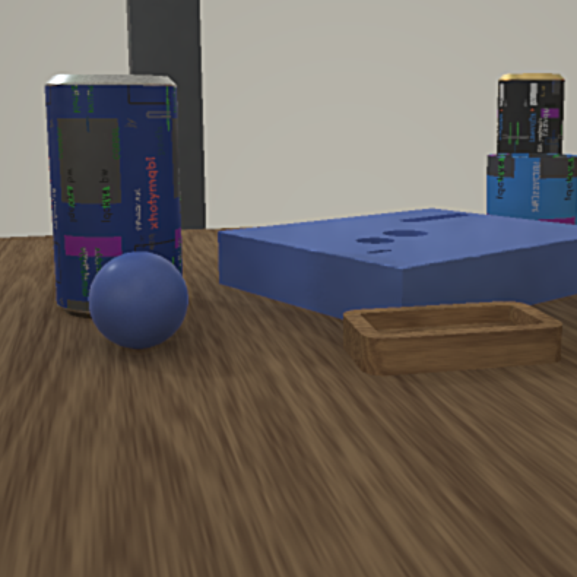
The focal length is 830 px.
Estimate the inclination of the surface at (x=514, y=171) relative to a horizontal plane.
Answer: 90°
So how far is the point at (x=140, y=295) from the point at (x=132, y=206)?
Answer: 0.078 metres
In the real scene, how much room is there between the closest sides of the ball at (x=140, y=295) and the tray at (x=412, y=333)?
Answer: 0.069 metres
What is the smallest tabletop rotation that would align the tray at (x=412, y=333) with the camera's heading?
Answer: 81°
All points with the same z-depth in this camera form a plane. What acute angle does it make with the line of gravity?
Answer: 12°
